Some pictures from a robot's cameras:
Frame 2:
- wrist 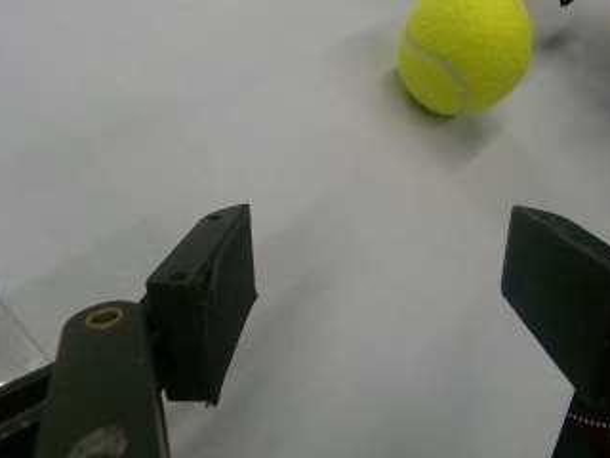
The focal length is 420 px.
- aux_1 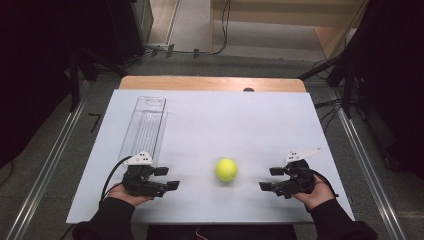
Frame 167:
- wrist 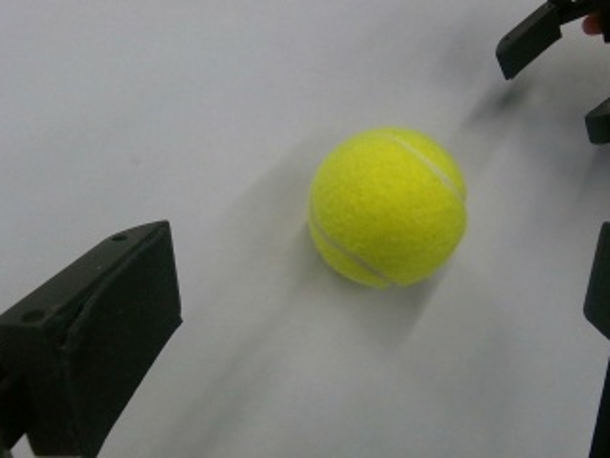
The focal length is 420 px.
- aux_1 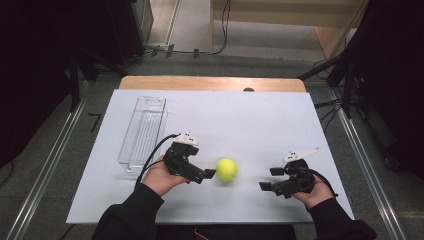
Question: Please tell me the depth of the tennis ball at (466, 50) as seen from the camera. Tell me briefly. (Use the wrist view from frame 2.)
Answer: Close to 18.1 cm.

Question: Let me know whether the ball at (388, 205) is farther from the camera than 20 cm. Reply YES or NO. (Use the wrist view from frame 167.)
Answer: NO.

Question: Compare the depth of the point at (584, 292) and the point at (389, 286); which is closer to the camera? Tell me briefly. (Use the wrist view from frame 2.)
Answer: The point at (584, 292) sits closer.

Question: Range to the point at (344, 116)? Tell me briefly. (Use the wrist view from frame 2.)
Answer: The point at (344, 116) sits about 20.8 cm away.

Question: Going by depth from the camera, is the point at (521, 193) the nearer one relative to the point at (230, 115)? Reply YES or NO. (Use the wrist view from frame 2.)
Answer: NO.

